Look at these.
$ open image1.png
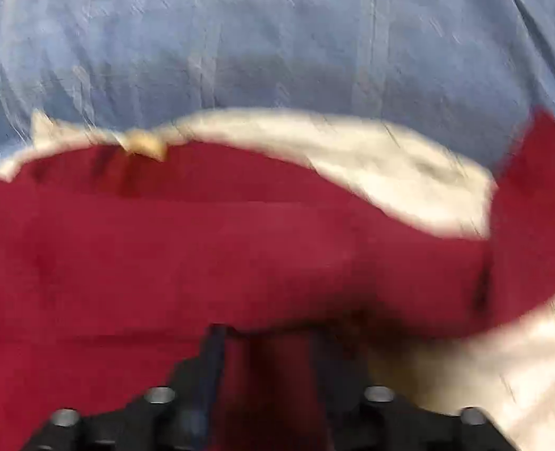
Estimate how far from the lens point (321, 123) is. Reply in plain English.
Looks like 29.5 cm.
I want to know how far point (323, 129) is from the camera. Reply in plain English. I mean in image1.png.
Close to 29.5 cm.
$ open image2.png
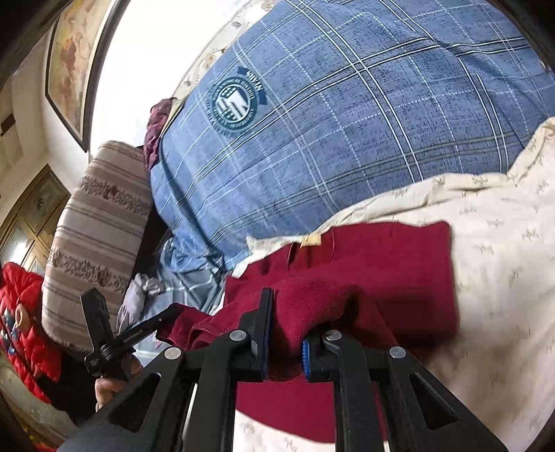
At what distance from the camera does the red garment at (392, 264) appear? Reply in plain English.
21.9 cm from the camera.
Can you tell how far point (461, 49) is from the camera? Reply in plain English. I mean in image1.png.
The depth is 24.4 cm.
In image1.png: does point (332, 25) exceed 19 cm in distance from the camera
Yep.
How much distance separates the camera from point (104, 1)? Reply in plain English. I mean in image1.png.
It's 25.6 cm away.
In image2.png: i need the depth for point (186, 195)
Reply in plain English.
Around 58.8 cm.
